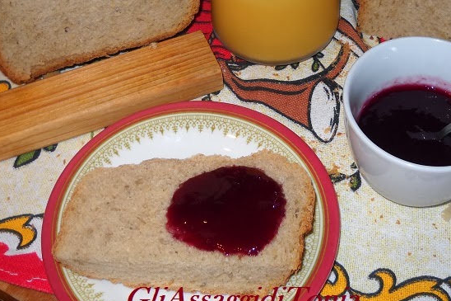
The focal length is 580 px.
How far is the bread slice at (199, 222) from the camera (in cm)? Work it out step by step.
Opposite edges: (59, 224), (313, 222)
True span ≈ 12.7 cm
Apparent span = √((313 - 59)² + (224 - 222)²) = 254 px
Distance from the camera = focal length × true span / apparent span = 580 × 12.7 / 254 = 29.0 cm
